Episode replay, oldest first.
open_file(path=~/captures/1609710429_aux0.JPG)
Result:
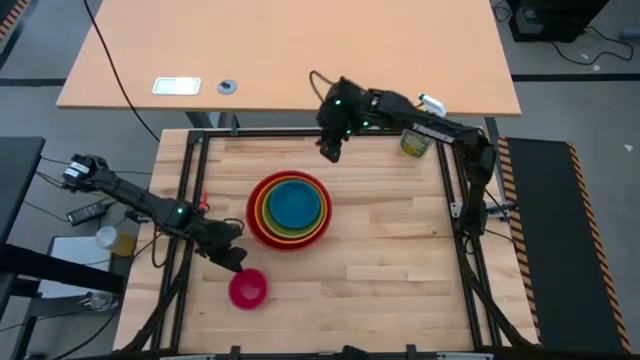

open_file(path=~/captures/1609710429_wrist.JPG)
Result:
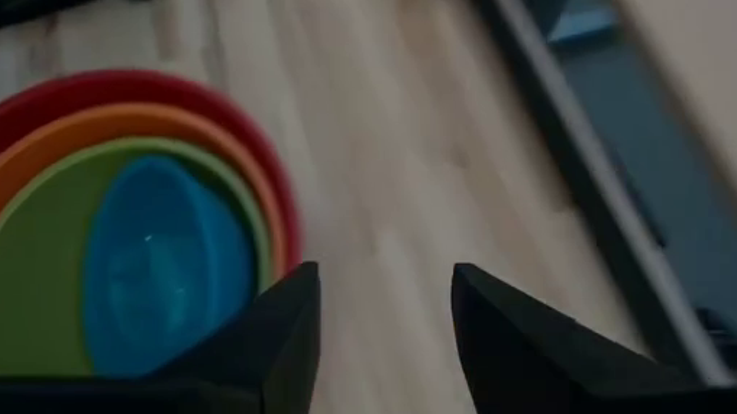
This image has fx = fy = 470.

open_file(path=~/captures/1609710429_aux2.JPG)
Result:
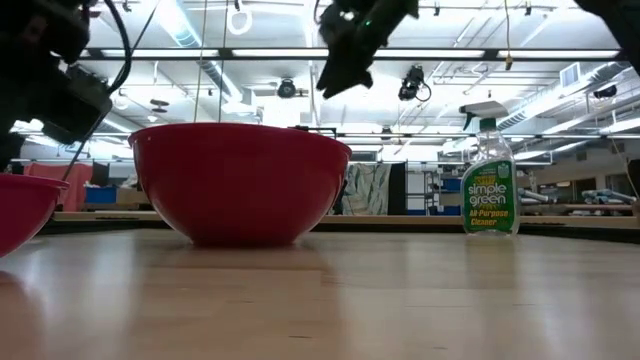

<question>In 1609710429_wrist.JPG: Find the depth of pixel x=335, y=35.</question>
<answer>Roughly 0.434 meters.</answer>
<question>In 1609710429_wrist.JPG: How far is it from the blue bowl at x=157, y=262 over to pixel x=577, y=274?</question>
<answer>approx 0.297 meters</answer>
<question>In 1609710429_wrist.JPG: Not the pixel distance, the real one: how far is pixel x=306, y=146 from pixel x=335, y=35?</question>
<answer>About 0.117 meters.</answer>
